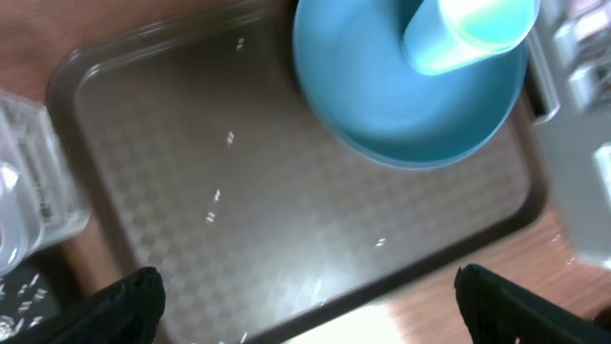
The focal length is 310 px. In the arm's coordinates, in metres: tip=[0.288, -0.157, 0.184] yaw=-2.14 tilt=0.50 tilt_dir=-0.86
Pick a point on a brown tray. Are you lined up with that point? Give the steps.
Brown tray: pixel (283, 229)
Going straight down, the gripper lands at: (274, 213)
Error right in the image: about 0.008 m
Error up in the image: about -0.015 m
Image right, in the arm's axes = (cos(yaw), sin(yaw)) = (cos(-2.14), sin(-2.14)) = (-0.539, -0.842)
Image up, in the arm's axes = (-sin(yaw), cos(yaw)) = (0.842, -0.539)
Move = error right * image right + error up * image up = 0.008 * (-0.539, -0.842) + (-0.015) * (0.842, -0.539) = (-0.017, 0.001) m
Goal = tip + move = (0.288, -0.157) + (-0.017, 0.001) = (0.271, -0.156) m
Length of the move = sqrt((-0.017)^2 + 0.001^2) = 0.017 m
Lined up (within 0.02 m)? 0.017 < 0.02, so yes
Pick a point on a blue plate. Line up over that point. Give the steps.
Blue plate: pixel (416, 119)
Going straight down, the gripper lands at: (274, 213)
Error right in the image: about 0.137 m
Error up in the image: about 0.091 m
Image right, in the arm's axes = (cos(yaw), sin(yaw)) = (cos(-2.14), sin(-2.14)) = (-0.539, -0.842)
Image up, in the arm's axes = (-sin(yaw), cos(yaw)) = (0.842, -0.539)
Move = error right * image right + error up * image up = 0.137 * (-0.539, -0.842) + 0.091 * (0.842, -0.539) = (0.003, -0.164) m
Goal = tip + move = (0.288, -0.157) + (0.003, -0.164) = (0.291, -0.321) m
Length of the move = sqrt(0.003^2 + (-0.164)^2) = 0.164 m
Lined up before the move (within 0.02 m)? 0.164 >= 0.02, so no
